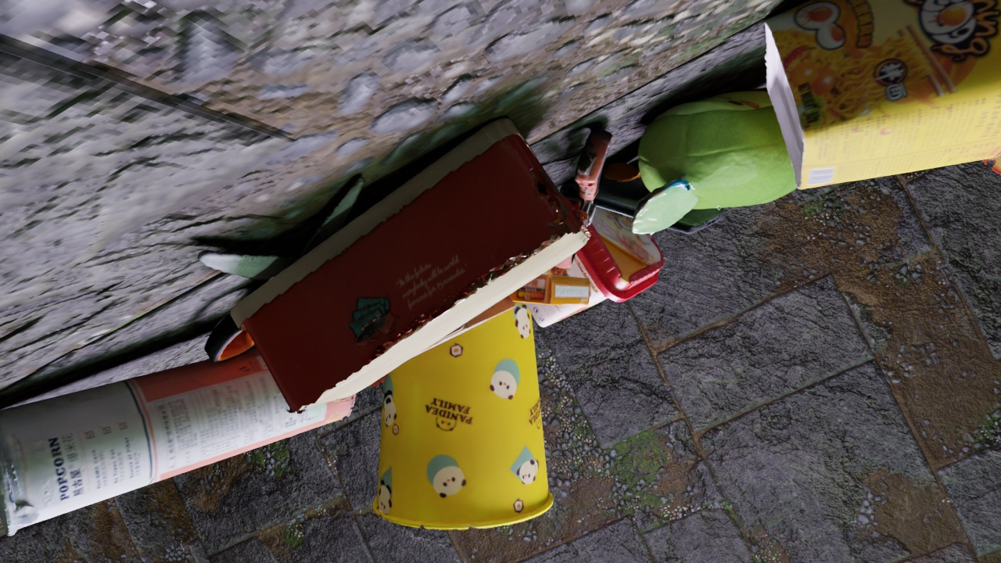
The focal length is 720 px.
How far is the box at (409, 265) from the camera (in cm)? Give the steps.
Endpoints: (265, 363), (549, 176)
Real span ~ 17.4 cm
Apparent span = sqrt((549 - 265)**2 + (363 - 176)**2) = 340 px
Depth = focal length * real span / apparent span = 720 * 17.4 / 340 = 36.8 cm
